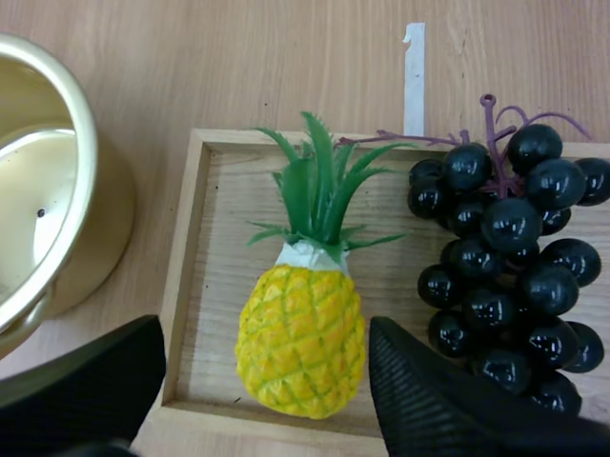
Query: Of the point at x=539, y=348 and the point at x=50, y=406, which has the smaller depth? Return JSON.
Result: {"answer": "point at x=50, y=406"}
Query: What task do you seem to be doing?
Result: Picking up a toy pineapple
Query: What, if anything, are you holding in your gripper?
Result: I don't appear to be holding anything; a yellow toy pineapple sits between my fingers.
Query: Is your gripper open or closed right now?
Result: Open
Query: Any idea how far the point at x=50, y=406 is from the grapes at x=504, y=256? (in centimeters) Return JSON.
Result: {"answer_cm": 15.3}
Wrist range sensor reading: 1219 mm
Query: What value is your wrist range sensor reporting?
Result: 1219 mm
